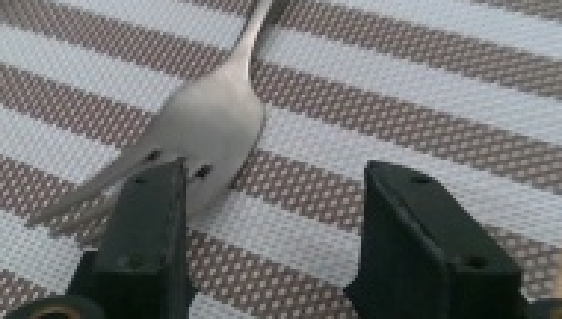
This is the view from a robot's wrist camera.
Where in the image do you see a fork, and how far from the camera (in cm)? column 246, row 72, 15 cm
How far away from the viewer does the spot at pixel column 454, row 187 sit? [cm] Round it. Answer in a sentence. The camera is 13 cm from the spot at pixel column 454, row 187.
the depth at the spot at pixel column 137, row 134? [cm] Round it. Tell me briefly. Roughly 14 cm.
